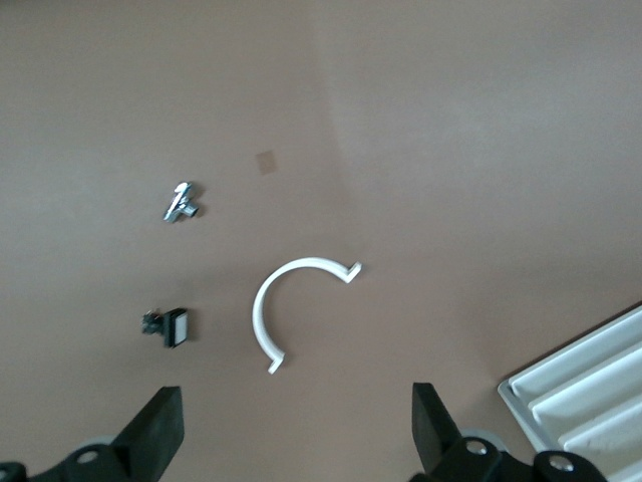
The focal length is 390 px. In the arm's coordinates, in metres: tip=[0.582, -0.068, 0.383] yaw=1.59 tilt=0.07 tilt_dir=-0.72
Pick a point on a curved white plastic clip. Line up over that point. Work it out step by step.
Curved white plastic clip: at (335, 268)
Where the gripper would land: (329, 251)
Offset right in the picture ≈ 0.008 m
Offset up in the picture ≈ -0.023 m
Picture right, in the arm's axes = (cos(yaw), sin(yaw)) = (cos(1.59), sin(1.59)) = (-0.019, 1.000)
Picture up, in the arm's axes = (-sin(yaw), cos(yaw)) = (-1.000, -0.019)
Move = offset right × picture right + offset up × picture up = 0.008 × (-0.019, 1.000) + (-0.023) × (-1.000, -0.019) = (0.023, 0.008) m
Target = tip + move = (0.582, -0.068) + (0.023, 0.008) = (0.605, -0.060) m
Length of the move = √(0.023² + 0.008²) = 0.024 m
Lined up before moving (within 0.02 m)? 0.024 ≥ 0.02, so no
